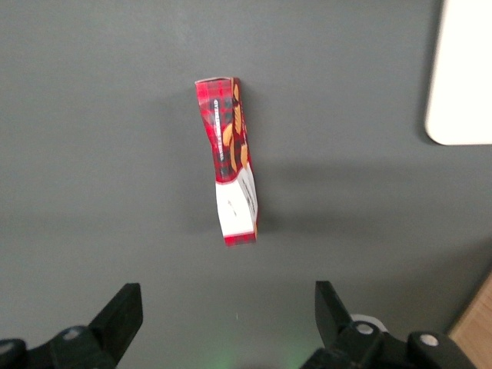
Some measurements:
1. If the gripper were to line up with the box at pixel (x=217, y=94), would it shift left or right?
left
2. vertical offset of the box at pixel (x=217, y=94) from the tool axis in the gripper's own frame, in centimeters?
13.0 up
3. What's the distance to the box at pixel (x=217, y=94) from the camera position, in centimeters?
34.8
